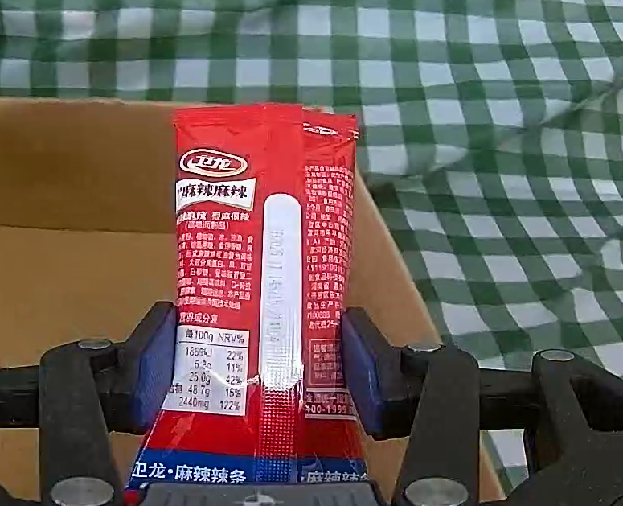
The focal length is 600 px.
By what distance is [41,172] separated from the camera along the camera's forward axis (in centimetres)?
36.9

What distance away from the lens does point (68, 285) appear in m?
0.366

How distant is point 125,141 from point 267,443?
0.281 m

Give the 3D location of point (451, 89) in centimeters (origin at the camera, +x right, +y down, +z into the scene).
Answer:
(14.1, -15.9, 57.1)

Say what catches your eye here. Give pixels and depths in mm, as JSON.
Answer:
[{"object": "open cardboard box", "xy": [10, 154], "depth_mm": 357}]

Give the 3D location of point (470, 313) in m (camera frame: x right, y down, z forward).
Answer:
(0.123, 0.048, 0.453)

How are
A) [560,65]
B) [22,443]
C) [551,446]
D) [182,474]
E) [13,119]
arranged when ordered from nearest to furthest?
[551,446]
[182,474]
[22,443]
[13,119]
[560,65]

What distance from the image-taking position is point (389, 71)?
58.6 cm

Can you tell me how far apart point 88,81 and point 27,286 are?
0.935ft

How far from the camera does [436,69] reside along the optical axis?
58.9cm

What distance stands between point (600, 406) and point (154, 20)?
1.816 ft

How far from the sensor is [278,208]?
0.534ft

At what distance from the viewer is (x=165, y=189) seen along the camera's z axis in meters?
0.390

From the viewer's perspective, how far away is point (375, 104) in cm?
56.8

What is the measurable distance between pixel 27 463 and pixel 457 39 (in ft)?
1.830

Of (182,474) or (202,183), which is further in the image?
(202,183)

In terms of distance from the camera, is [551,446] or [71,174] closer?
[551,446]

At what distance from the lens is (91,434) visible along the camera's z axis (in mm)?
71
